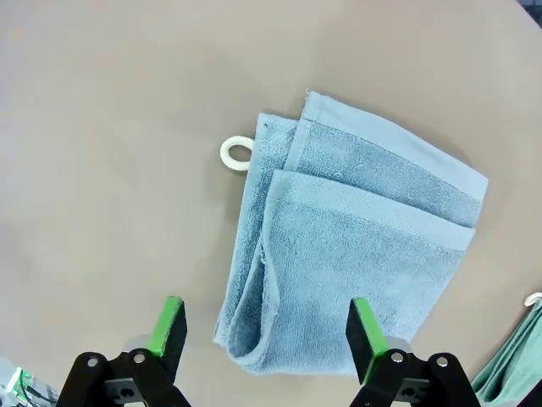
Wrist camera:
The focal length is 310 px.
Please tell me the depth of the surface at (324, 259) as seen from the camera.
202 millimeters

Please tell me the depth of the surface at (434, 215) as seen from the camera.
202 millimeters

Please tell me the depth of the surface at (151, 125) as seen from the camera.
184 millimeters

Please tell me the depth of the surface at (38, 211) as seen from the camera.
199 millimeters

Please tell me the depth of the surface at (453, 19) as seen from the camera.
164 millimeters

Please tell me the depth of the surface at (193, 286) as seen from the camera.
226 millimeters

